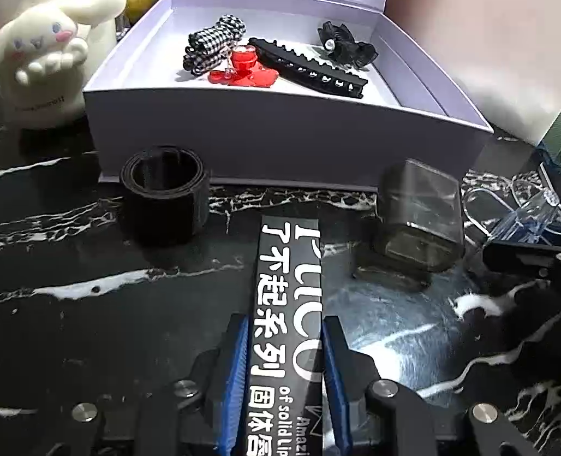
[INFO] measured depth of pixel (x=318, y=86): 0.253 m.
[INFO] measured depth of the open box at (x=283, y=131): 0.159 m.
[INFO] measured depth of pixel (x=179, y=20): 0.286 m.
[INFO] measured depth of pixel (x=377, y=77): 0.297 m.
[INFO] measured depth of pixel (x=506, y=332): 0.148 m.
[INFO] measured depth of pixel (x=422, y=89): 0.236 m.
